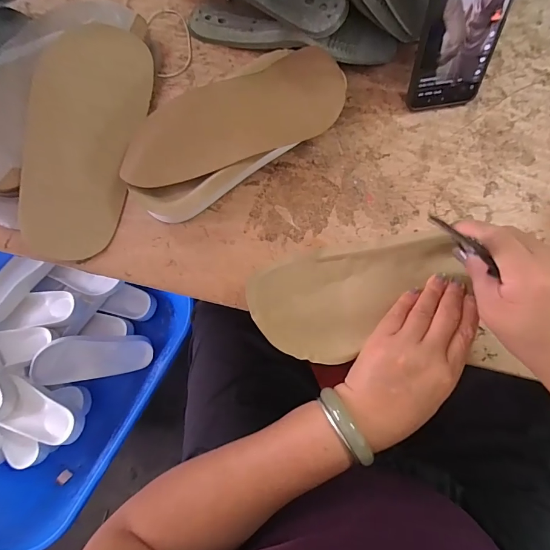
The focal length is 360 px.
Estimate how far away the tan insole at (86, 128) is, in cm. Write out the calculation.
Edge pixels: (107, 25), (48, 259)
True size: about 24.8 cm
Size in the image = sqrt((107 - 48)^2 + (259 - 25)^2) = 241 px
Depth = focal length * true size / size in the image = 360 * 24.8 / 241 = 37.0 cm
